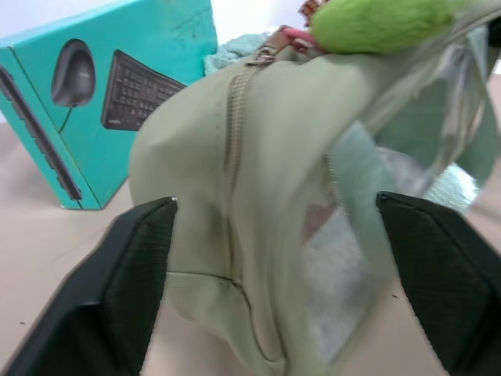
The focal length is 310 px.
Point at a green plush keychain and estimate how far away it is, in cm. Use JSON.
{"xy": [347, 27], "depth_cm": 10.4}
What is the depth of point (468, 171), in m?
0.200
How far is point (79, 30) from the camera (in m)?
0.273
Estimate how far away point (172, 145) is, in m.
0.108
